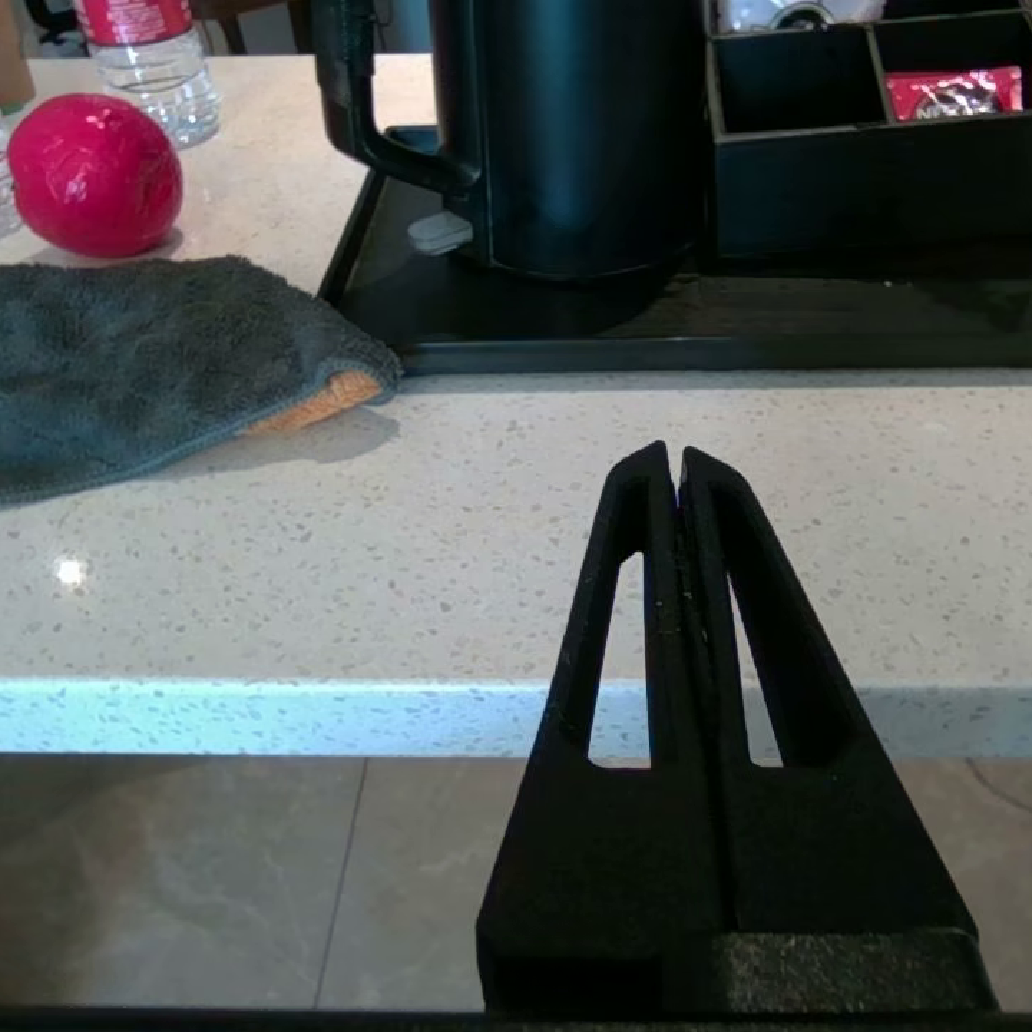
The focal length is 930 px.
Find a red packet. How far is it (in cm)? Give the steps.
Position in the image: (933, 95)
Edges: (891, 97), (1023, 90)
Size in pixels = sqrt((1023 - 891)^2 + (97 - 90)^2) = 132 px
Real size: about 6.4 cm
Distance from the camera = focal length * real size / size in pixels = 930 * 6.4 / 132 = 45.1 cm
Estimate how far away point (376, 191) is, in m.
0.532
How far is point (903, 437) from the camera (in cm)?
37.7
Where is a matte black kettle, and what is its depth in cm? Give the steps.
Position in the image: (565, 169)
Edges: (331, 139), (705, 139)
Size in pixels = 705 - 331 = 374 px
Real size: about 17.6 cm
Distance from the camera = focal length * real size / size in pixels = 930 * 17.6 / 374 = 43.8 cm
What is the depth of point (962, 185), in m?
0.449
